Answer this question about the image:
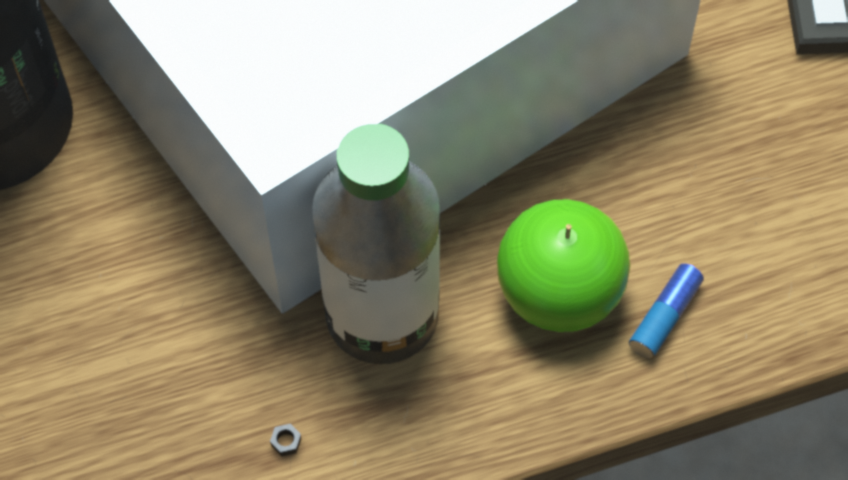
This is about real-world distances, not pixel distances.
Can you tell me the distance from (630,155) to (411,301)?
17.0 cm

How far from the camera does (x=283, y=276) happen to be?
84.4 centimetres

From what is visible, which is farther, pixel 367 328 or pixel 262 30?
pixel 262 30

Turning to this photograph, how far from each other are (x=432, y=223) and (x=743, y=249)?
7.70 inches

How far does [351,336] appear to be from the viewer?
84.2 cm

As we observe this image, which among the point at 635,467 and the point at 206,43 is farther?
the point at 635,467

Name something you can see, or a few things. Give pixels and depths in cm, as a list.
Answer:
- battery [666, 311]: 85.9 cm

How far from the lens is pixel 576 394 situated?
855 mm

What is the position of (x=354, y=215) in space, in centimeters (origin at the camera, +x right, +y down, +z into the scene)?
(-3.0, -1.0, 75.5)

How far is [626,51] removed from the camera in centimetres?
89.3

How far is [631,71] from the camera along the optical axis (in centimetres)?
91.6

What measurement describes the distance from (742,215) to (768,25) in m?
0.119

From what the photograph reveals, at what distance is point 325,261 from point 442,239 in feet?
0.381

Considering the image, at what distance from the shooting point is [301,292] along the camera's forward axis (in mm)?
870

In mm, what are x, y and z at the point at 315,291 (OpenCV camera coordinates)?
(-54, 26, 880)

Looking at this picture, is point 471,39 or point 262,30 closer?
point 471,39

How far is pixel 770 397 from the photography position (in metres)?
0.856

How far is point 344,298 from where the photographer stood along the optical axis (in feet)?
2.651
